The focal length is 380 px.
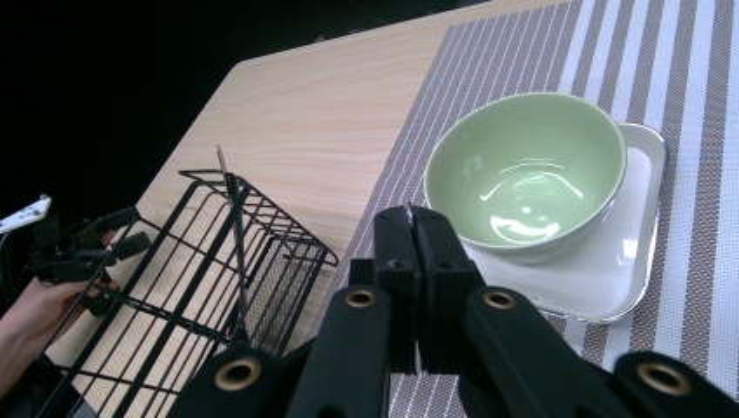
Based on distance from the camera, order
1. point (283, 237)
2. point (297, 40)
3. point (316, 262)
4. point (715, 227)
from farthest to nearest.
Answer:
point (297, 40)
point (283, 237)
point (316, 262)
point (715, 227)

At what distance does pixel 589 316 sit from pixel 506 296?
0.201 metres

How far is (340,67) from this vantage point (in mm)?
558

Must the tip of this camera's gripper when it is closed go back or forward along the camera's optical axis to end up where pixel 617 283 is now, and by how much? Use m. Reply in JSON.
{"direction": "forward", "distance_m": 0.123}

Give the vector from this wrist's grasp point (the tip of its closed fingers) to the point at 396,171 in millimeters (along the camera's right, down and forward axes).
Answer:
(20, -48, 274)

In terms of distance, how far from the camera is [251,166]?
536 mm

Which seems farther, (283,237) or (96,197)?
(96,197)

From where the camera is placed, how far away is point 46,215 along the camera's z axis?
0.437 m

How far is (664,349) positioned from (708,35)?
25.3 cm

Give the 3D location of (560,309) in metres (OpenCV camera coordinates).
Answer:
(0.123, 0.064, 0.242)

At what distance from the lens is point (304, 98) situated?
0.563 metres

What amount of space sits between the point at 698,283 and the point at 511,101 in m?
0.157

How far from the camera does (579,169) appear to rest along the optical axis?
262 millimetres

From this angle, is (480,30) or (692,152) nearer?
(692,152)

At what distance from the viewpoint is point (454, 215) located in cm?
27.5

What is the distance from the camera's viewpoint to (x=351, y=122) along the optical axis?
1.541 feet

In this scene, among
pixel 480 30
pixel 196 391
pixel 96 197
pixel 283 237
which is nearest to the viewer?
pixel 196 391

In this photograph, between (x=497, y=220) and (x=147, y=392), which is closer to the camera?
(x=497, y=220)

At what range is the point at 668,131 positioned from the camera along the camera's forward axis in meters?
0.271

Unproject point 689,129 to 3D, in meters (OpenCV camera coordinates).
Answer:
(0.226, -0.057, 0.265)

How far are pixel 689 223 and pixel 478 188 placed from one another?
0.132 metres

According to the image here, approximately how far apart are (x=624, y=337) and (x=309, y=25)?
180.3 centimetres

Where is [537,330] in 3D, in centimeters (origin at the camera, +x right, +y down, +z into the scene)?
(2.8, 2.0, 6.2)

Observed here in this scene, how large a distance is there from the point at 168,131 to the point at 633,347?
4.527 feet

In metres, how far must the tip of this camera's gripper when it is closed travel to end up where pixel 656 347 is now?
0.194

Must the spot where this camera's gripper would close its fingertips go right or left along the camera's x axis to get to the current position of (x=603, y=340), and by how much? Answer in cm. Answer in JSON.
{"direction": "right", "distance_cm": 13.2}

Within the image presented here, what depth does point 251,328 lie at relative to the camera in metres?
0.368
